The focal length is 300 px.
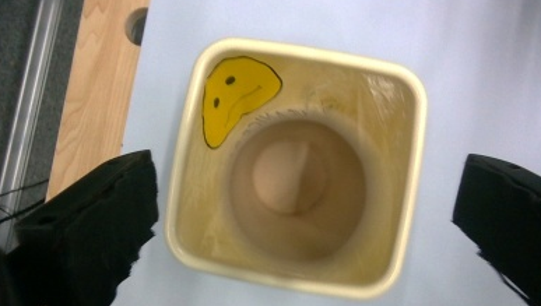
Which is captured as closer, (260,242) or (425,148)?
(260,242)

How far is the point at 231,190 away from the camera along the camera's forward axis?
0.972 feet

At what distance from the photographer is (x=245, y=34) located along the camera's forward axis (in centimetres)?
35.5

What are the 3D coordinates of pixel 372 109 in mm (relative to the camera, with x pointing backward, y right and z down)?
(-228, 77, -33)

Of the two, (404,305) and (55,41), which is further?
(55,41)

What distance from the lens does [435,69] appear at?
335 mm

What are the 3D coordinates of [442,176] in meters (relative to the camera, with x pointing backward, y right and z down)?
(-0.329, 0.190, 0.026)

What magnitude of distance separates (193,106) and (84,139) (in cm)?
26.3

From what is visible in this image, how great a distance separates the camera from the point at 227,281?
34.5 centimetres

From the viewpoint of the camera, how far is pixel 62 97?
1108mm

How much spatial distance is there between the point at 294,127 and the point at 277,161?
46mm

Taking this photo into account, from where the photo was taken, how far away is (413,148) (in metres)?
0.194

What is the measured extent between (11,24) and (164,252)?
4.242 feet

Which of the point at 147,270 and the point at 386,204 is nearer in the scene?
the point at 386,204

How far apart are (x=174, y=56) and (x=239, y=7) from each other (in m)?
0.097

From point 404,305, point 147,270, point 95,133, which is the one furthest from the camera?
point 95,133

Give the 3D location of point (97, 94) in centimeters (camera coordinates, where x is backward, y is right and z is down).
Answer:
(-39.1, -22.1, -7.5)

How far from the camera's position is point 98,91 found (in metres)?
0.390

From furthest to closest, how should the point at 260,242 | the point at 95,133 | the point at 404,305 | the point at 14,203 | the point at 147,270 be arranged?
the point at 14,203
the point at 95,133
the point at 147,270
the point at 404,305
the point at 260,242

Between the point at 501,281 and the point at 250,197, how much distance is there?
285mm

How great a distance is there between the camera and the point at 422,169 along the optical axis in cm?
33.1

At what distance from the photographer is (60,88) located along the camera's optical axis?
43.81 inches

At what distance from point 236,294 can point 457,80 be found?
345mm
